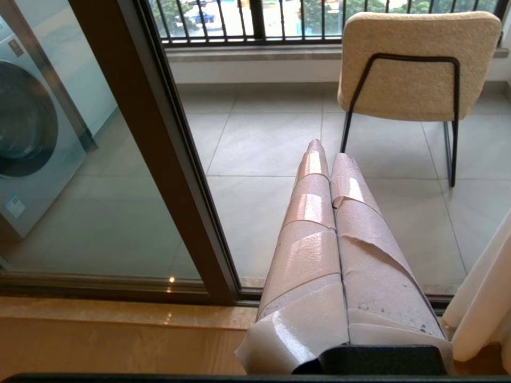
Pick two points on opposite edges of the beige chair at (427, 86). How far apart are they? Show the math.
True size ≈ 57.0 cm
Opposite edges: (342, 61), (475, 101)
Size in pixels = √((475 - 342)² + (101 - 61)²) = 139 px
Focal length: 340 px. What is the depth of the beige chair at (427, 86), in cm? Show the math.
Distance = focal length · true size / size in pixels = 340 · 57.0 / 139 = 139.4 cm
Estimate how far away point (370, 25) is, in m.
1.225
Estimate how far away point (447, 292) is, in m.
1.321
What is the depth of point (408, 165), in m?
1.845
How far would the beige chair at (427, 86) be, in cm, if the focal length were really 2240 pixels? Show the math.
Distance = focal length · true size / size in pixels = 2240 · 57.0 / 139 = 918.6 cm
